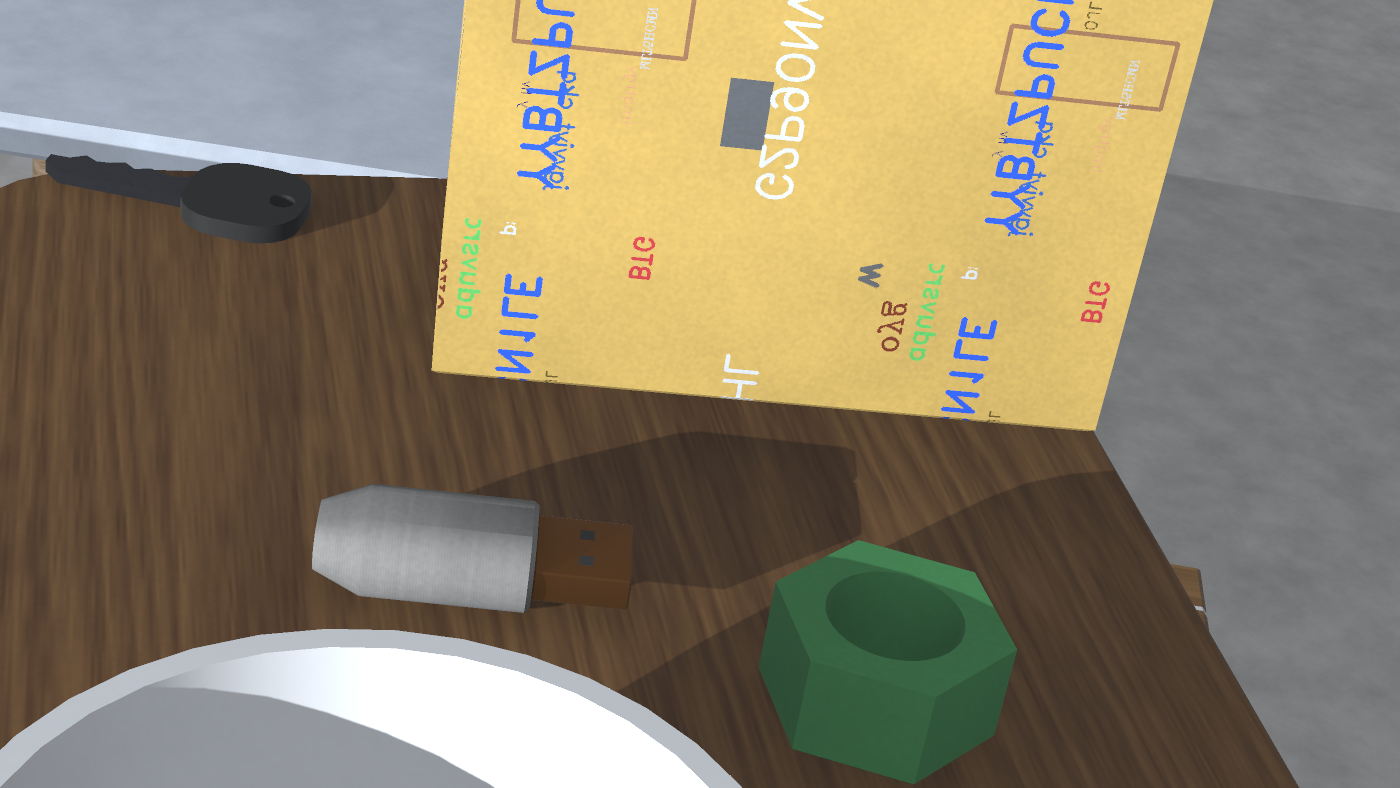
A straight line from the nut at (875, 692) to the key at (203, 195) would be 147mm long.
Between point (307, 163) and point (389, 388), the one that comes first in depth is point (389, 388).
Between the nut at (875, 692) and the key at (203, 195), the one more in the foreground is the nut.
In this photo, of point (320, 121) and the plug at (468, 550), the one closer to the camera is the plug at (468, 550).
